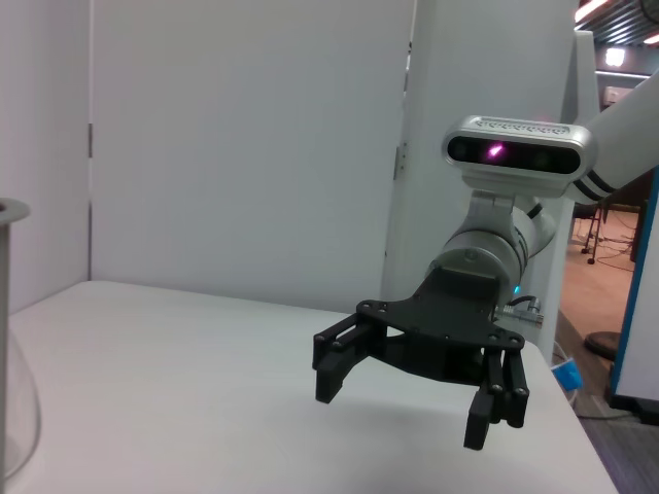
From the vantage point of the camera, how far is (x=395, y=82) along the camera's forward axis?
76.7 cm

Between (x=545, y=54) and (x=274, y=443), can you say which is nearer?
(x=274, y=443)

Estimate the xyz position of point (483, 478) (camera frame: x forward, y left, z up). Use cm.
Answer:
(46.2, -11.7, -16.6)

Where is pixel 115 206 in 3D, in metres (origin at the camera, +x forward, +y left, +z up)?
(0.826, 0.271, 0.059)

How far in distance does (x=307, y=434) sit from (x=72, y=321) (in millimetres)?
333

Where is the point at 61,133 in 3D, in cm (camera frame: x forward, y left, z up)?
(74.4, 30.7, 13.9)

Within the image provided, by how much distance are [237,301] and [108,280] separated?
0.182 metres

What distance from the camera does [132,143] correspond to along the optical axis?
2.638ft

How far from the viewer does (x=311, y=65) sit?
76.7 cm

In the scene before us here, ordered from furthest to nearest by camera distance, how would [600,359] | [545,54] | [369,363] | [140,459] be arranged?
[600,359]
[545,54]
[369,363]
[140,459]

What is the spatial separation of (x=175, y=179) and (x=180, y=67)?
139 millimetres

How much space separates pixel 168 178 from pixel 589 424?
151.3 centimetres

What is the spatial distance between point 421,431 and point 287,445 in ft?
0.383

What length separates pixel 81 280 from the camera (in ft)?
2.746

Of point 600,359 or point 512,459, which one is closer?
point 512,459

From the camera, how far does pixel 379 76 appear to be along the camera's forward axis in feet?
2.515

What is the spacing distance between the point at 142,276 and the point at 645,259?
1510 mm

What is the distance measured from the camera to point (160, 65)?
77.9cm

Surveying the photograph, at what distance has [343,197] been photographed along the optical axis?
80.1cm

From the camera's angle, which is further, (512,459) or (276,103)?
(276,103)

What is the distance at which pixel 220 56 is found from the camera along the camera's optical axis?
0.771 m

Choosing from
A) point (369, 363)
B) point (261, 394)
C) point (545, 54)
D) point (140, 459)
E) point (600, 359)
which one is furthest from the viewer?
point (600, 359)

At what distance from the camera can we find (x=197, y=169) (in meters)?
0.804
